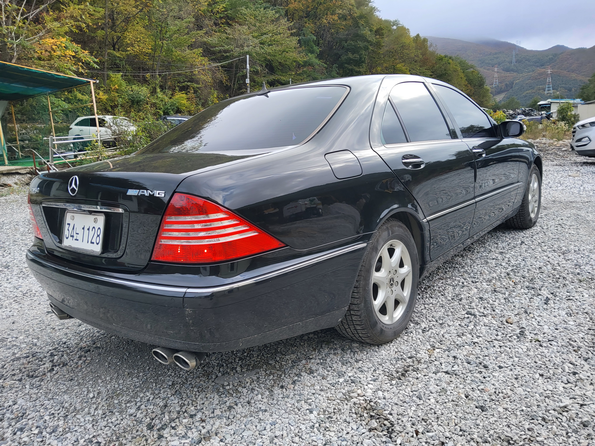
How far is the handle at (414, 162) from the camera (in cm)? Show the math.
Edge pixels: (401, 159), (425, 164)
Physical size ≈ 12.5 cm
Size in pixels = √((425 − 401)² + (164 − 159)²) = 25 px
Focal length ≈ 450 px
Depth = focal length × physical size / size in pixels = 450 × 12.5 / 25 = 225.0 cm
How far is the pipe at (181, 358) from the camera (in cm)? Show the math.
Edge pixels: (151, 353), (202, 359)
Physical size ≈ 19.8 cm
Size in pixels = √((202 − 151)² + (359 − 353)²) = 51 px
Depth = focal length × physical size / size in pixels = 450 × 19.8 / 51 = 174.7 cm
